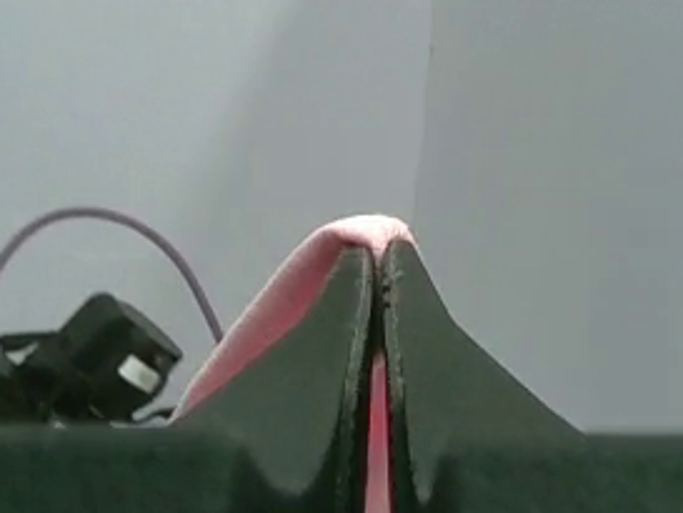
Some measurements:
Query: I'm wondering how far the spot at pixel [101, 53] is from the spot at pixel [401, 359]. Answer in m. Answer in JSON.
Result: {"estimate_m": 0.807}
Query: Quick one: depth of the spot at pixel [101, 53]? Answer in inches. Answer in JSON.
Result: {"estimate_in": 33.6}
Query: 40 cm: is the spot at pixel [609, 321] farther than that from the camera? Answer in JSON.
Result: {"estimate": true}
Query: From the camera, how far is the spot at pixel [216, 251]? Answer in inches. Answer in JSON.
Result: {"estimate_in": 38.8}
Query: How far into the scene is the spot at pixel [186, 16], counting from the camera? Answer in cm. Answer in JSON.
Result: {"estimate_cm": 87.5}
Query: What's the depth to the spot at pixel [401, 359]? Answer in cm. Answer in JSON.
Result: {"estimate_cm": 9.8}
